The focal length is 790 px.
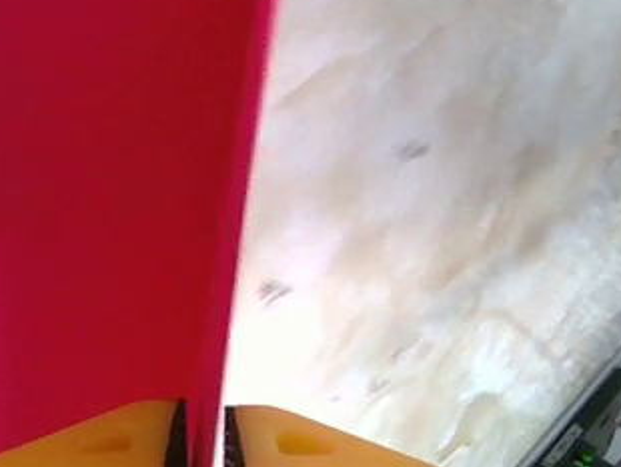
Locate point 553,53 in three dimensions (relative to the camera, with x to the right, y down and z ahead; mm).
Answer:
(73, -55, 247)

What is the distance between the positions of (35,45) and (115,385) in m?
0.07

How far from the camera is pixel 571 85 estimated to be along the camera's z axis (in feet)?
0.89

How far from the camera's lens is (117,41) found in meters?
0.11

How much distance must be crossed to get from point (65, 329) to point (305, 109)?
6.3 centimetres

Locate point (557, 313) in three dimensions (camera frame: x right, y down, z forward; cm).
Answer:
(10.7, 3.4, 36.8)

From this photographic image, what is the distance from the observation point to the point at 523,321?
1.090 feet

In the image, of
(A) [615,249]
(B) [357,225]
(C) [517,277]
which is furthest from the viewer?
(A) [615,249]

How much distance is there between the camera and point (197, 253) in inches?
5.68

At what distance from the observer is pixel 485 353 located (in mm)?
310

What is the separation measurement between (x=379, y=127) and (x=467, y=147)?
0.167ft

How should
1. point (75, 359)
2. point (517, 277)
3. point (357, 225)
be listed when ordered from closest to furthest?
point (75, 359)
point (357, 225)
point (517, 277)

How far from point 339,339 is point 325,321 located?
1.2 centimetres

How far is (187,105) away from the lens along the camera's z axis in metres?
0.13

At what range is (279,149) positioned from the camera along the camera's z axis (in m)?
0.15

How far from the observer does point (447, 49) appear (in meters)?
0.19

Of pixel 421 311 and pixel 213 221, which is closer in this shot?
pixel 213 221

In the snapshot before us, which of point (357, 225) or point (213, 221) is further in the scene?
point (357, 225)

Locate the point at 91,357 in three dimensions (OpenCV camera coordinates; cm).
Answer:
(-3.8, 2.1, 13.4)

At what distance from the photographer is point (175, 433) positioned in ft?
0.28

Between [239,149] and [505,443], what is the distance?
0.932 feet

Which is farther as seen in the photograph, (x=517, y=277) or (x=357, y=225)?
(x=517, y=277)
